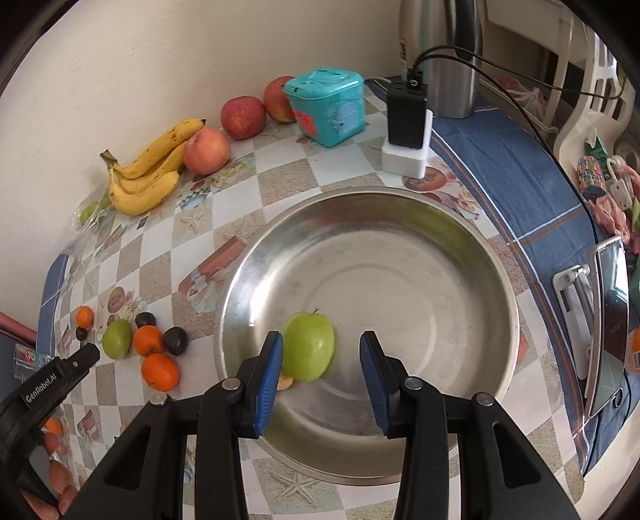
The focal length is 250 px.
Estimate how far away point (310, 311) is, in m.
0.207
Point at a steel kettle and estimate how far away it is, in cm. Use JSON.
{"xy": [448, 85], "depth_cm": 23.8}
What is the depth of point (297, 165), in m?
0.283
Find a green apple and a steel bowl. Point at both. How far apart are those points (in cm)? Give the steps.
Green apple: pixel (310, 345), depth ≈ 16.0 cm
Steel bowl: pixel (459, 248), depth ≈ 18.0 cm
Difference in the image plane ≈ 14.2 cm
Depth difference = 18.0 − 16.0 = 2.0 cm
Distance = √(difference in the image plane² + depth difference²) = √(14.2² + 2.0²) = 14.3 cm
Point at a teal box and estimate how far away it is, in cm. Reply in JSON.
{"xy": [327, 106], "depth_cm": 22.8}
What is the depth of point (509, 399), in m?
0.137
